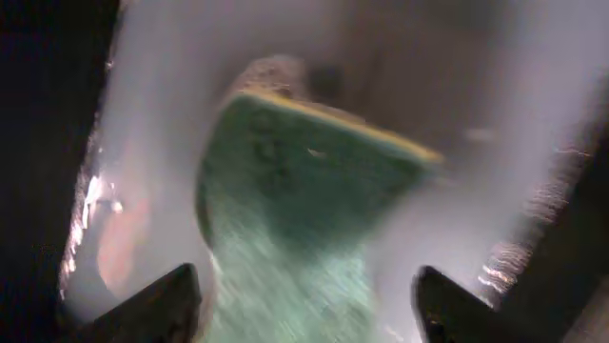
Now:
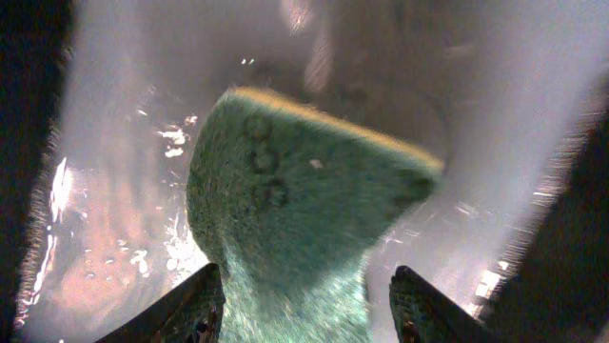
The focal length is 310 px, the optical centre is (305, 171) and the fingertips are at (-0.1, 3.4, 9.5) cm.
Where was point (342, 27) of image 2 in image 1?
[350, 21]
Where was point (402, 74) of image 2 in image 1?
[408, 67]
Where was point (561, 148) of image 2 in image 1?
[563, 150]
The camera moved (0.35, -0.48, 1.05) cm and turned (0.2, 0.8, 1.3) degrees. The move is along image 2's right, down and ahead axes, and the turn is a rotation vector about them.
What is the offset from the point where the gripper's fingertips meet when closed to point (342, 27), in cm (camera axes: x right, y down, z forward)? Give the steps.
In image 1: (350, 21)
Lens distortion: small
Without the rotation = (350, 21) rotated by (-0.2, -0.8, -1.3) degrees = (342, 22)
Shift in y = 22 - 27 = -5 px, too small to triangulate
Depth by eye ≈ 9.8 cm
Right of the camera = (x - centre x) × depth / focal length = (342 - 305) × 9.8 / 310 = 1.2 cm
Down from the camera = (y - centre y) × depth / focal length = (27 - 171) × 9.8 / 310 = -4.6 cm
Offset = (right, down, depth) - fingertips = (1.2, -4.6, 9.8) - (-0.1, 3.4, 9.5) = (1.3, -8.0, 0.3) cm
Would the fingertips close on that exact spot? no
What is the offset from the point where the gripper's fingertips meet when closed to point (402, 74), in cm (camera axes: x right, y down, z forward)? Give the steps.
In image 1: (408, 67)
Lens distortion: small
Without the rotation = (408, 67) rotated by (-0.2, -0.8, -1.3) degrees = (401, 66)
Shift in y = 66 - 74 = -8 px, too small to triangulate
Depth by eye ≈ 10.2 cm
Right of the camera = (x - centre x) × depth / focal length = (402 - 305) × 10.2 / 310 = 3.2 cm
Down from the camera = (y - centre y) × depth / focal length = (74 - 171) × 10.2 / 310 = -3.2 cm
Offset = (right, down, depth) - fingertips = (3.2, -3.2, 10.2) - (-0.1, 3.4, 9.5) = (3.3, -6.6, 0.7) cm
Would the fingertips close on that exact spot? no
